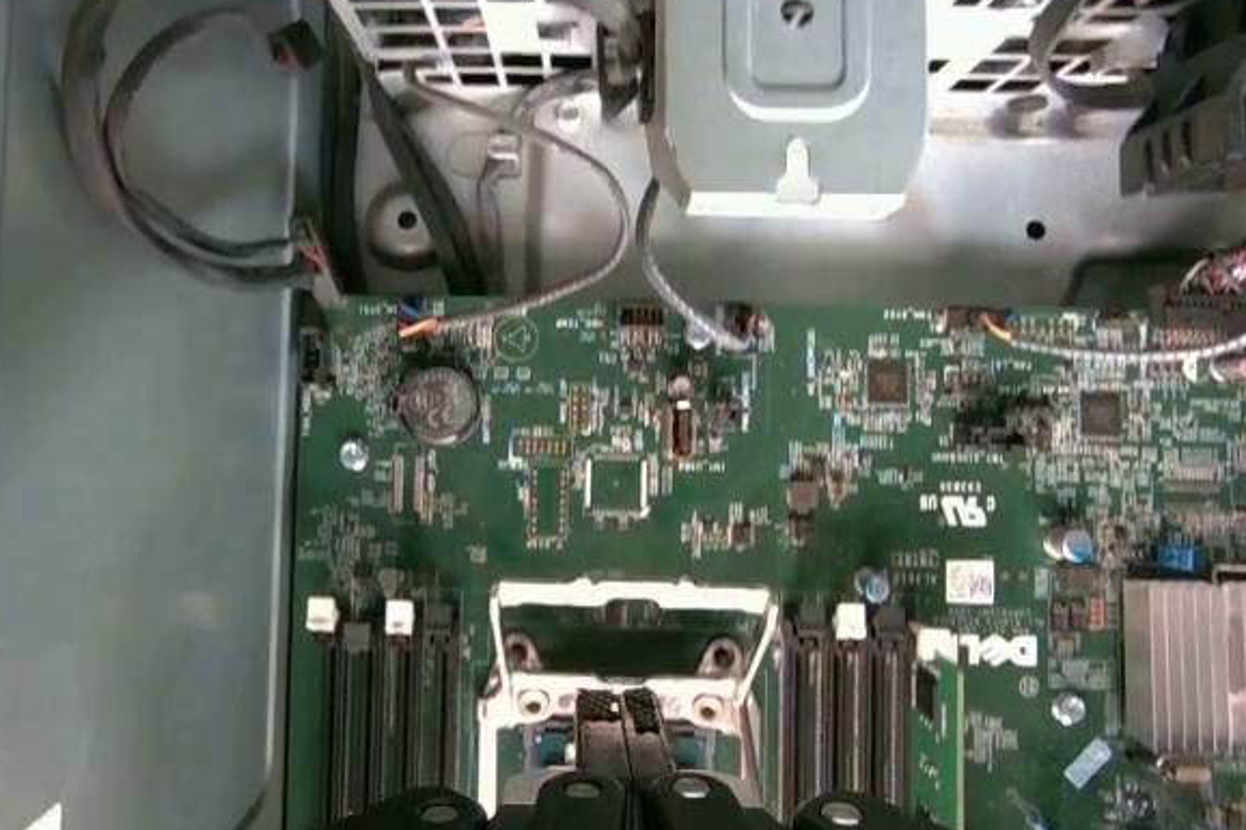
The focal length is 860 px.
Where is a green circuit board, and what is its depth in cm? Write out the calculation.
Location: (893, 445)
Edge pixels: (293, 563), (1120, 590)
Size in the image = √((1120 - 293)² + (590 - 563)²) = 827 px
True size ≈ 22.6 cm
Depth = focal length × true size / size in the image = 860 × 22.6 / 827 = 23.5 cm
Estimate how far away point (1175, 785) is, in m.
0.225
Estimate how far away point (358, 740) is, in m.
0.230
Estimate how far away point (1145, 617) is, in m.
0.220
